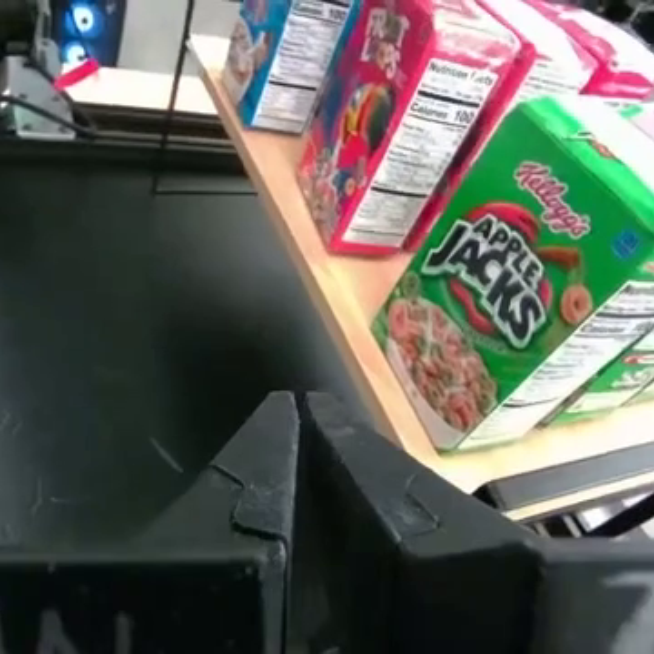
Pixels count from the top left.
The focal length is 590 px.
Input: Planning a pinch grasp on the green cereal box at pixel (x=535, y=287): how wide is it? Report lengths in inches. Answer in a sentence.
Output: Side to side, the width of the green cereal box at pixel (x=535, y=287) is about 3.2 inches.
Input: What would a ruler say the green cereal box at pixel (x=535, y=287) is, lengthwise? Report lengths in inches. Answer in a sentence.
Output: The physical length of the green cereal box at pixel (x=535, y=287) comes to roughly 5.1 inches.
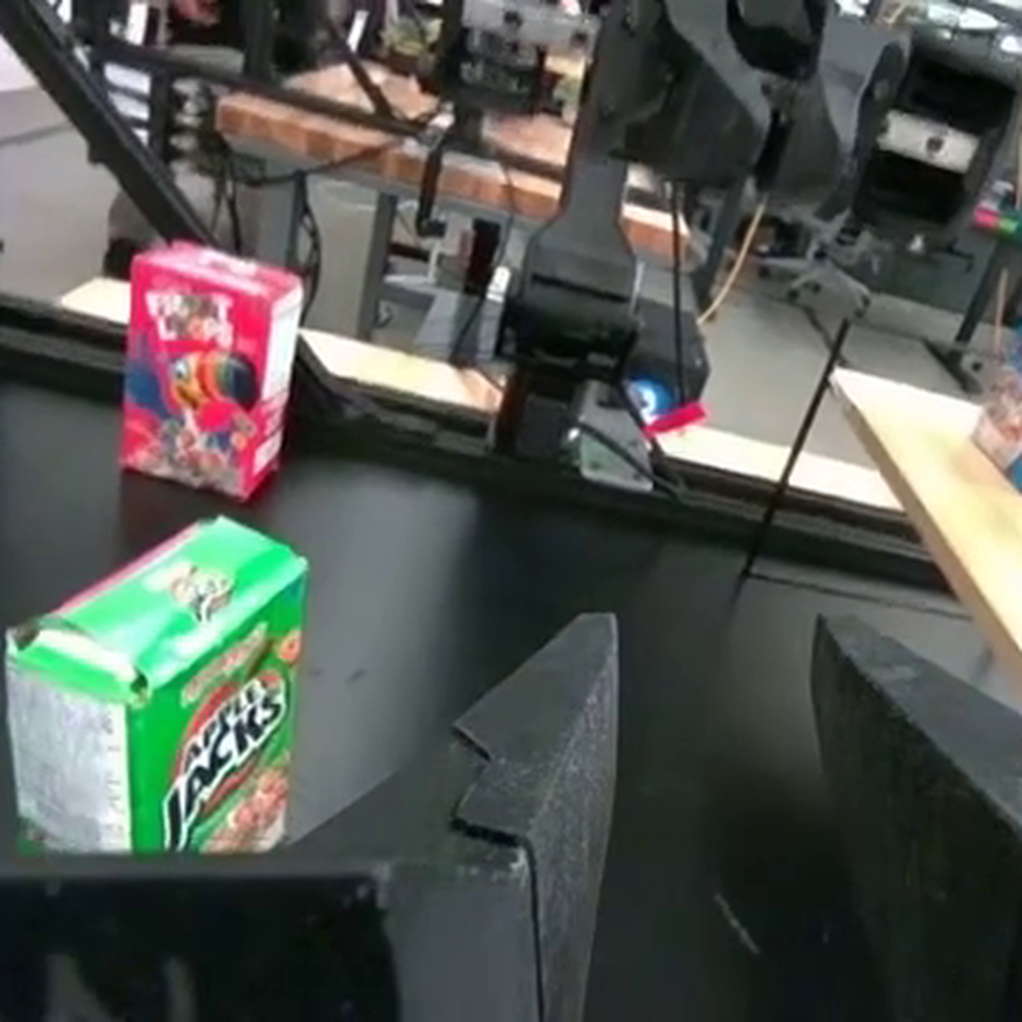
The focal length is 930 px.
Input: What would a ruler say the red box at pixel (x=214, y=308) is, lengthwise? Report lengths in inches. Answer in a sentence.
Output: The physical length of the red box at pixel (x=214, y=308) comes to roughly 5.0 inches.
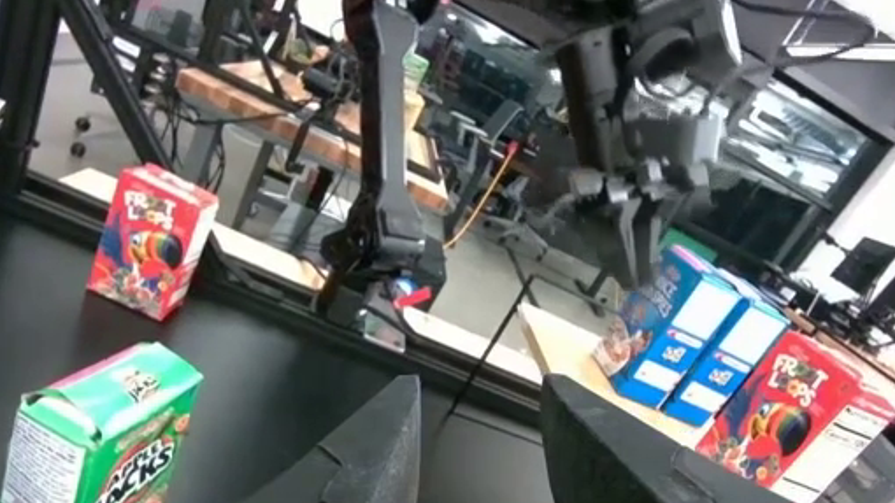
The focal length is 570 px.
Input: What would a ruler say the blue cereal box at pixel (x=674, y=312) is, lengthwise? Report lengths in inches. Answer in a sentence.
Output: The physical length of the blue cereal box at pixel (x=674, y=312) comes to roughly 4.9 inches.
